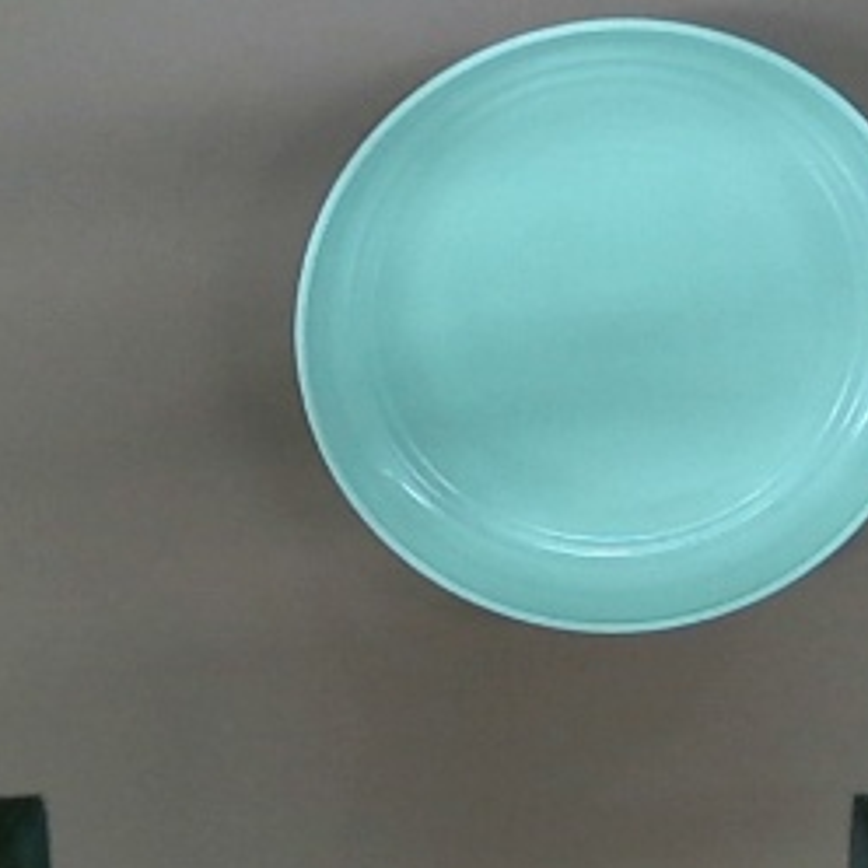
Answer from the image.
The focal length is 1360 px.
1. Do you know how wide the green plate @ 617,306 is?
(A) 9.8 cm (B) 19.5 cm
B
